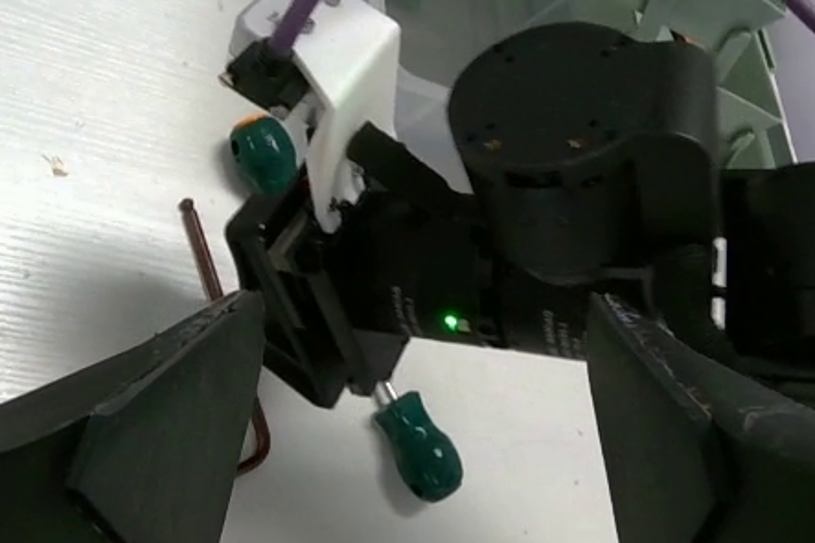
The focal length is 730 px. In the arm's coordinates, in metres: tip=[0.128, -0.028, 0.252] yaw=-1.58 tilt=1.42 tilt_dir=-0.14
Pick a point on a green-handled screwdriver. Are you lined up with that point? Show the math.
Green-handled screwdriver: pixel (427, 459)
Spot straight below the gripper: (76, 460)
Error right in the picture ≈ 0.170 m
Error up in the picture ≈ 0.017 m
Picture right, in the arm's axes = (cos(yaw), sin(yaw)) = (cos(-1.58), sin(-1.58)) = (-0.009, -1.000)
Picture up, in the arm's axes = (-sin(yaw), cos(yaw)) = (1.000, -0.009)
Move = error right × picture right + error up × picture up = 0.170 × (-0.009, -1.000) + 0.017 × (1.000, -0.009) = (0.015, -0.170) m
New position = tip + move = (0.128, -0.028) + (0.015, -0.170) = (0.143, -0.198) m
Distance to move = √(0.015² + (-0.170)²) = 0.171 m
Lined up (within 0.02 m)? 0.171 ≥ 0.02, so no
